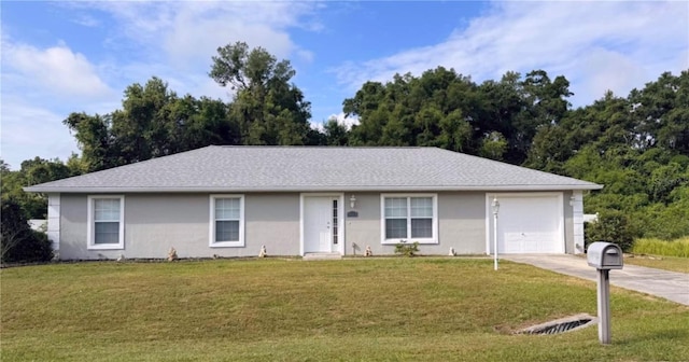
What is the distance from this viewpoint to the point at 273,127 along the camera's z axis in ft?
120

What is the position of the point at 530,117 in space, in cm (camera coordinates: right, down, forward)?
(1458, -495, 4044)

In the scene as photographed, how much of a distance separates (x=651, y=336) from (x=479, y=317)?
2582 millimetres

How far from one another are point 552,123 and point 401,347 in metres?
38.1

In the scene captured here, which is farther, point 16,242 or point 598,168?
point 598,168

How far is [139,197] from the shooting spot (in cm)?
1655

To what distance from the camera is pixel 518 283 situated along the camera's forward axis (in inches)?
412

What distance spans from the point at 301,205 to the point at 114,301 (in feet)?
26.7

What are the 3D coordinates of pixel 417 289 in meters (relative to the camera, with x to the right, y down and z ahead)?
(1.40, 2.09, 9.94)

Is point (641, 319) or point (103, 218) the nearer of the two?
point (641, 319)

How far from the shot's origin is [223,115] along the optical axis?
123 feet

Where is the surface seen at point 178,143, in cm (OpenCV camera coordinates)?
(-1107, -247, 3428)

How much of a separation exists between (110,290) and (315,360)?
20.0 feet

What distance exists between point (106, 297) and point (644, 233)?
20584 mm

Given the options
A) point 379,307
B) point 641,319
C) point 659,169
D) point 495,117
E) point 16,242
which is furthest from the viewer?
point 495,117

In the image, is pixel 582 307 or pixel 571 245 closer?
pixel 582 307

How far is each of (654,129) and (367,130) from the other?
1962 cm

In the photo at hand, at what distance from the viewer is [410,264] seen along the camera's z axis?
13.5 meters

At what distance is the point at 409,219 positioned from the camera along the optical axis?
17.0 meters

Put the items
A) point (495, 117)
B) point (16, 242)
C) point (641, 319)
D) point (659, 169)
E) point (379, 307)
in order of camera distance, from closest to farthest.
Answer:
point (641, 319) < point (379, 307) < point (16, 242) < point (659, 169) < point (495, 117)

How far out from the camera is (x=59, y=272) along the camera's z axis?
507 inches

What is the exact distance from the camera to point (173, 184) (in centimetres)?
1645

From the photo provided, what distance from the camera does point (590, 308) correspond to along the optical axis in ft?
28.0
